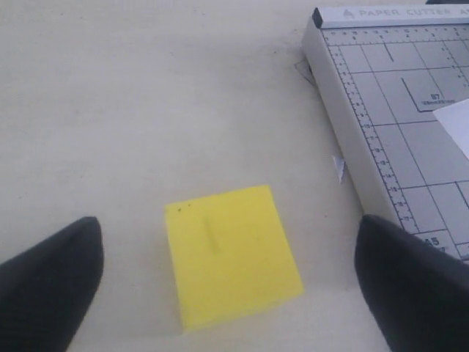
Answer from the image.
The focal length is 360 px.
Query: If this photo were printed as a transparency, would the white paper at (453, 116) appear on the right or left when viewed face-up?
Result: right
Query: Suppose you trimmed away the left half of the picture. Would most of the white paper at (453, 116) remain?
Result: yes
